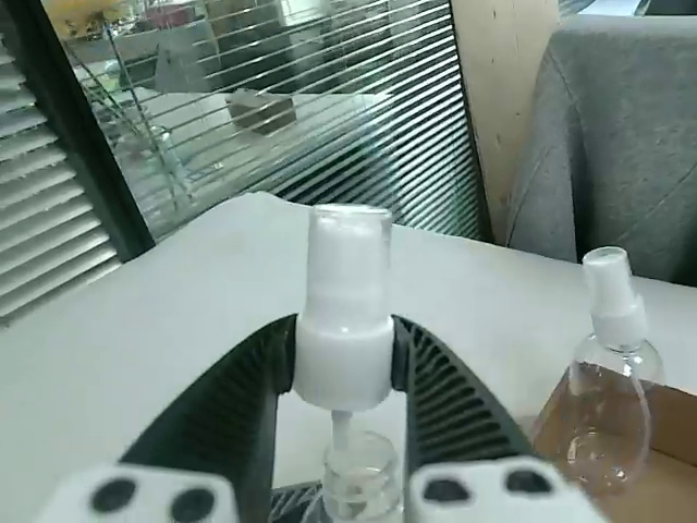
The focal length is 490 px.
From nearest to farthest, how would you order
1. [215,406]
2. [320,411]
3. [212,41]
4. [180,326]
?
[215,406] < [320,411] < [180,326] < [212,41]

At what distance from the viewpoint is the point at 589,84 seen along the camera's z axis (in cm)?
42.3

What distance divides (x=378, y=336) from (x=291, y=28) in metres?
0.793

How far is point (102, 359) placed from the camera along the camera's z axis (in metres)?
0.481

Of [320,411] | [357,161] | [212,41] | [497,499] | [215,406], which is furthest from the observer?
[357,161]

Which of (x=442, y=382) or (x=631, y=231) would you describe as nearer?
(x=442, y=382)

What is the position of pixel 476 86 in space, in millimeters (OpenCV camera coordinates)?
(244, -362, 1017)

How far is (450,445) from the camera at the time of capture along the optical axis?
3.33 inches

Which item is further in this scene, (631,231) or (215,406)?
(631,231)

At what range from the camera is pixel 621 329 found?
0.224m

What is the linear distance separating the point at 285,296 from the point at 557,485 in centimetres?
44.9

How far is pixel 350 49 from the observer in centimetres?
89.2

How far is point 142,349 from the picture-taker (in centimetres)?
48.3

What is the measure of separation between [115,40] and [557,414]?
65.0cm

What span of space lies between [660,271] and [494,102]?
2.408ft

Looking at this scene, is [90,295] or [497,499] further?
[90,295]

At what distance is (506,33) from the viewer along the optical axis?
1064 millimetres

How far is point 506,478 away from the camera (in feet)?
0.244

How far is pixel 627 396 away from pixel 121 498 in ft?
0.789

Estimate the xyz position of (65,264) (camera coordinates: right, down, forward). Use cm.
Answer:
(-36.6, 0.3, 61.7)

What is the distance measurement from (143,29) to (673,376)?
0.691 metres

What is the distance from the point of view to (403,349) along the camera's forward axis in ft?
0.388

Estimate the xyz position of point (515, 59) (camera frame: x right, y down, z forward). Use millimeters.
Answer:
(355, -456, 1111)
